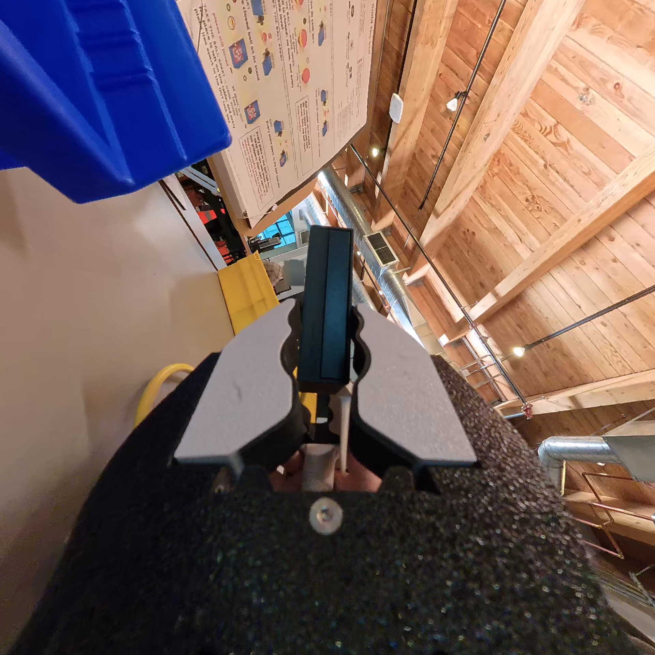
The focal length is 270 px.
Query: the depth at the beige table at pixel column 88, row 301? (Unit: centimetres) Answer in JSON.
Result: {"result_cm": 15.0}
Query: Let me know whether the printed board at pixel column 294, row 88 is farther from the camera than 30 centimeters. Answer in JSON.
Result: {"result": true}
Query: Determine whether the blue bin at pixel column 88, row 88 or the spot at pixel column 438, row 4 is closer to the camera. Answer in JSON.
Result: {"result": "blue bin at pixel column 88, row 88"}
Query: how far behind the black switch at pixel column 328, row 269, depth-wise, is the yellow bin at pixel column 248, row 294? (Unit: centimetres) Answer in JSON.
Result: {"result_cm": 44.1}
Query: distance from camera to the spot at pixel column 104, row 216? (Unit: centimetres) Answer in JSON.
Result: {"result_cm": 20.5}
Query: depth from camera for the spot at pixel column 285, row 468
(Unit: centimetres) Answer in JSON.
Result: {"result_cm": 24.1}
